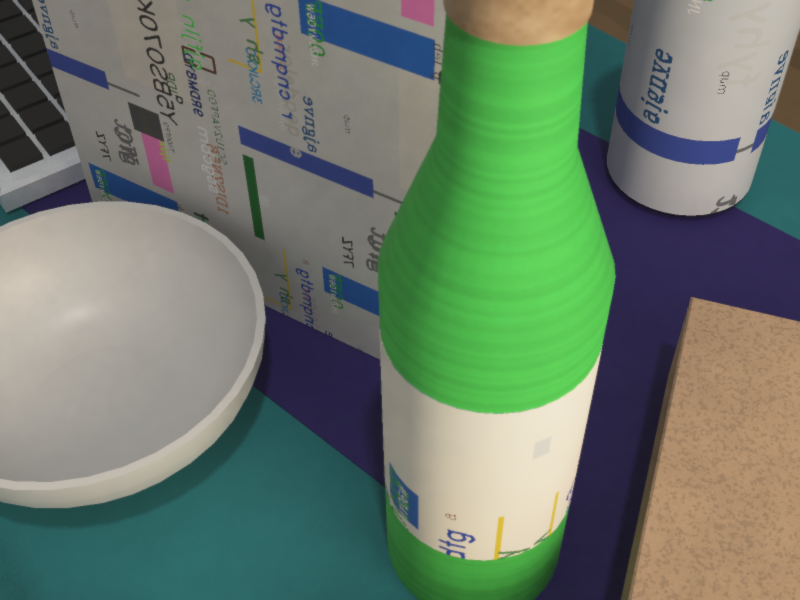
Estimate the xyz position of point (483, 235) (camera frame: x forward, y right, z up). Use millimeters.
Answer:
(240, 19, 14)

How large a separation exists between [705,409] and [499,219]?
151mm

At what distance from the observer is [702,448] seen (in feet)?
1.128

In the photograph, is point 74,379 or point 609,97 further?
point 609,97

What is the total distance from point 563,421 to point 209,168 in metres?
0.185

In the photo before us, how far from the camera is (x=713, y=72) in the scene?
42.0 centimetres

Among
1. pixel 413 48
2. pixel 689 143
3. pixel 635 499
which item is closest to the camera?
pixel 413 48

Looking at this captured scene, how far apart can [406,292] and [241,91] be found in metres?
0.138

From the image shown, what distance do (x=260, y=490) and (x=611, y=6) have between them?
1450 millimetres

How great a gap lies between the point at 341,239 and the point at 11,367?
0.466ft

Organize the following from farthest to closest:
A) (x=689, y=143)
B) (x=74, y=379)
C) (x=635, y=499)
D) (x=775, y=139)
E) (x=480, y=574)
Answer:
(x=775, y=139) > (x=689, y=143) > (x=74, y=379) > (x=635, y=499) > (x=480, y=574)

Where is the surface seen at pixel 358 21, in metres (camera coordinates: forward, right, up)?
(0.315, -0.012, 0.081)

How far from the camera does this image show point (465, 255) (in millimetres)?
243

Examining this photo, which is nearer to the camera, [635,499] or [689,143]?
[635,499]

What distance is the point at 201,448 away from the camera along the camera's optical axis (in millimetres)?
362

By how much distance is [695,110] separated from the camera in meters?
0.435

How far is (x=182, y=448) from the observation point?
1.150 ft

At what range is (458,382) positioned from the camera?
26.4 cm

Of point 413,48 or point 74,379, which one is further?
point 74,379

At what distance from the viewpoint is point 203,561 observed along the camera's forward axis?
14.65 inches

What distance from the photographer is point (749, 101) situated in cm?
43.3

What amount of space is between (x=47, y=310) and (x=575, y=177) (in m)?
0.265

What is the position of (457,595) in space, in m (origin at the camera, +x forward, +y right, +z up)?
(0.345, 0.018, -0.095)
